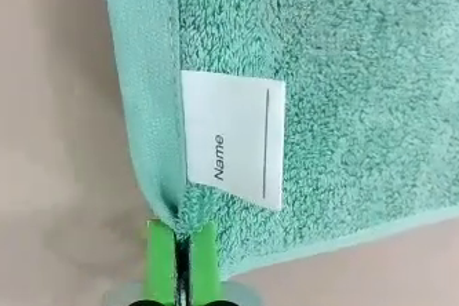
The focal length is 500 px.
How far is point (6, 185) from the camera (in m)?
0.167
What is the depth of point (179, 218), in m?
0.142
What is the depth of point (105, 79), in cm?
15.7
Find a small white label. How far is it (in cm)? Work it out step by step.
Location: (233, 139)
Edge pixels: (187, 138), (283, 142)
Span in pixels = sqrt((283 - 187)**2 + (142 - 138)**2) = 96 px
Actual span ~ 2.7 cm
Depth = focal length * actual span / span in pixels = 500 * 2.7 / 96 = 14.1 cm
